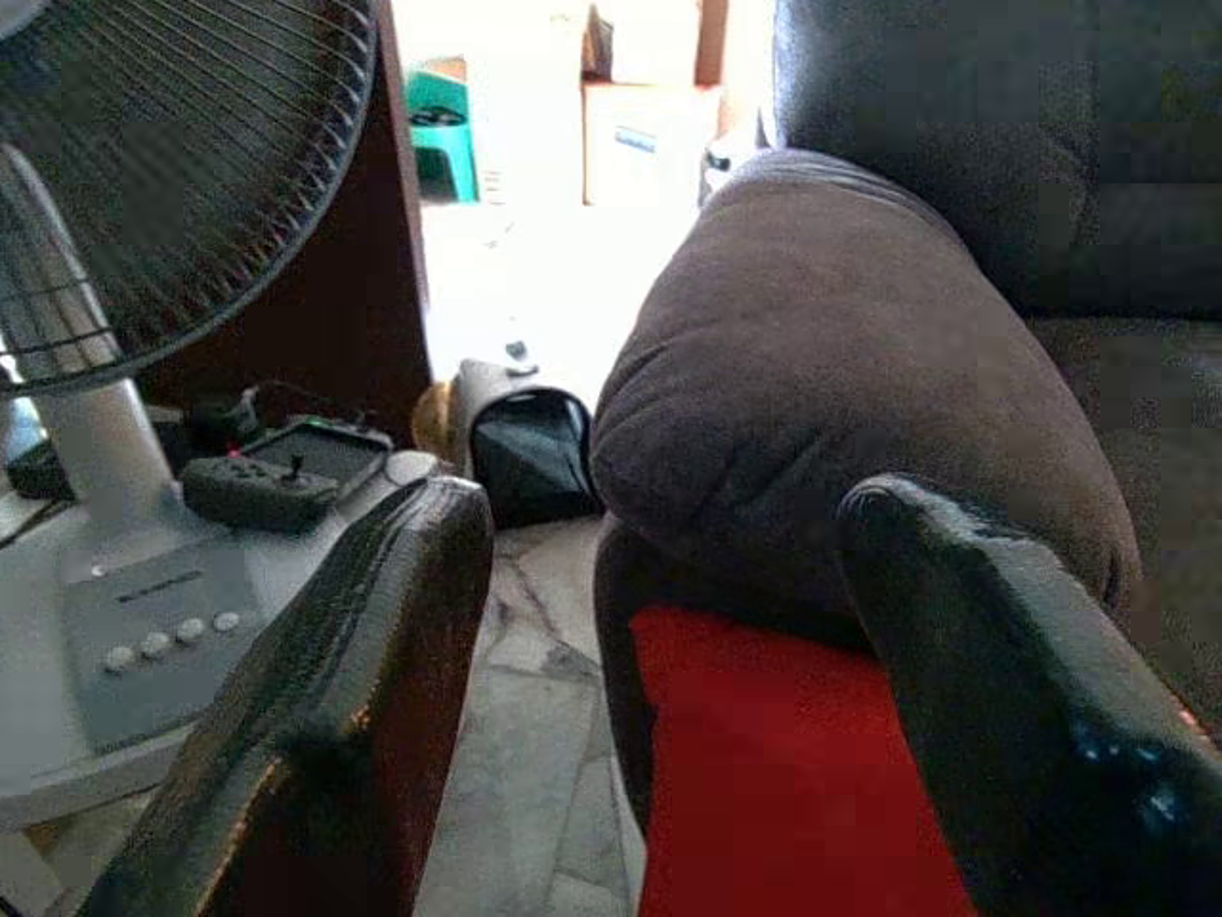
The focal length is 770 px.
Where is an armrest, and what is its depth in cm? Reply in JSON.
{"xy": [842, 363], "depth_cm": 34.2}
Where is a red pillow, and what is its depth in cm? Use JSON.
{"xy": [802, 803], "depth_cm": 32.0}
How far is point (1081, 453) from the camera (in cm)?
35.2
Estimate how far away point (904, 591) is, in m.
0.087
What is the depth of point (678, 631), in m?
0.382
